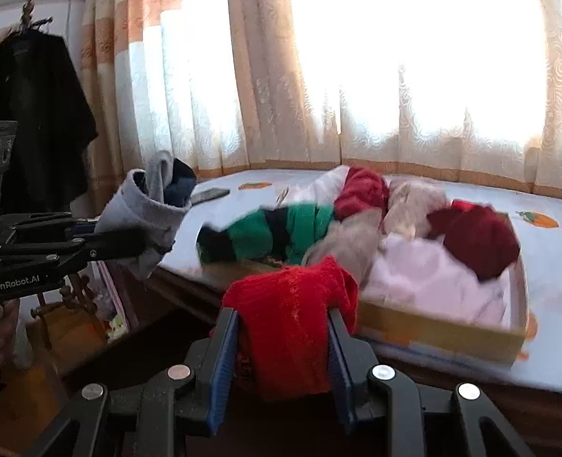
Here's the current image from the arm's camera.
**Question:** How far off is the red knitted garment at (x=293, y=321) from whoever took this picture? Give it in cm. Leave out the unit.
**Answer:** 10.2

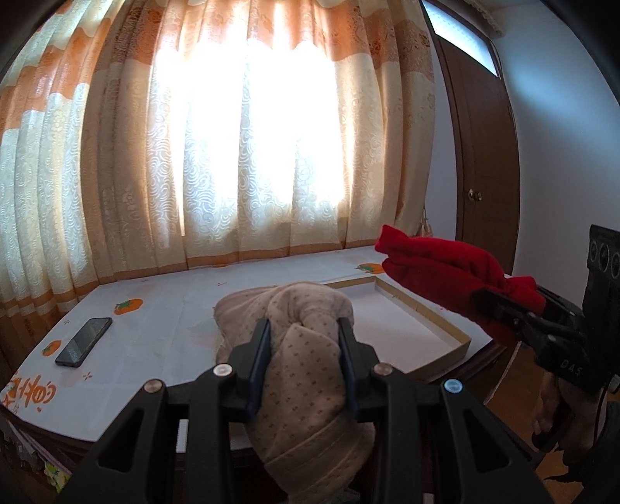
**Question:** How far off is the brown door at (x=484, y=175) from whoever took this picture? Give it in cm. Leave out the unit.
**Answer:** 87.1

